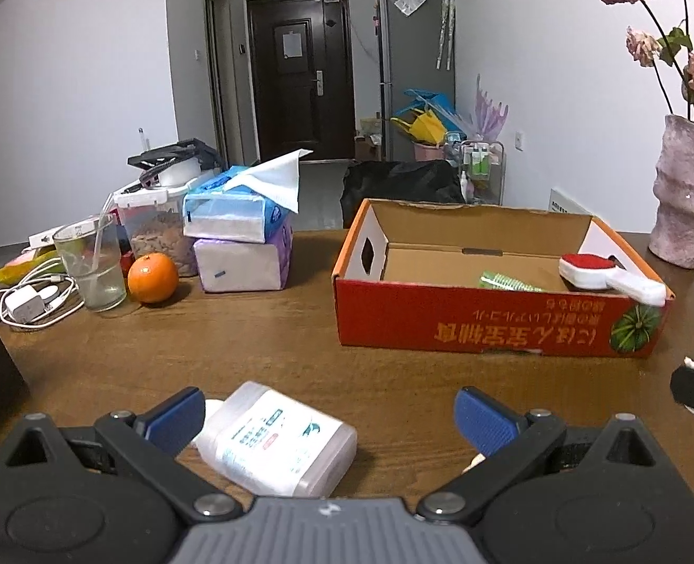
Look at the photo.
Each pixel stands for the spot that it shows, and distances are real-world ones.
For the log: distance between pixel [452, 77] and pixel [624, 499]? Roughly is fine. 313 centimetres
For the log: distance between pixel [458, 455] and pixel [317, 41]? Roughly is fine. 471 centimetres
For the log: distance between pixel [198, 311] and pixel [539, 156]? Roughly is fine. 160 centimetres
